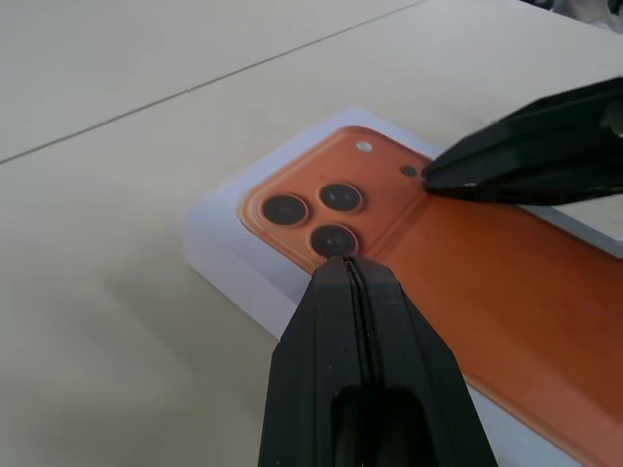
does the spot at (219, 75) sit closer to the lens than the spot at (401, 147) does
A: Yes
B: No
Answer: B
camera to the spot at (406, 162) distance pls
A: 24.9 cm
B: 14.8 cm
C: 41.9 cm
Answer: B
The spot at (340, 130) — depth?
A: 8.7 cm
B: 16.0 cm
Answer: B
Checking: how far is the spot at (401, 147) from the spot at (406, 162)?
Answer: 0.8 cm
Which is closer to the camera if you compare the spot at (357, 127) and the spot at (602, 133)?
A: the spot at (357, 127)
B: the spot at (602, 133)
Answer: B
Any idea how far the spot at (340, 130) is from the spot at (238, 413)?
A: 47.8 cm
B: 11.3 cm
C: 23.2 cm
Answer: B
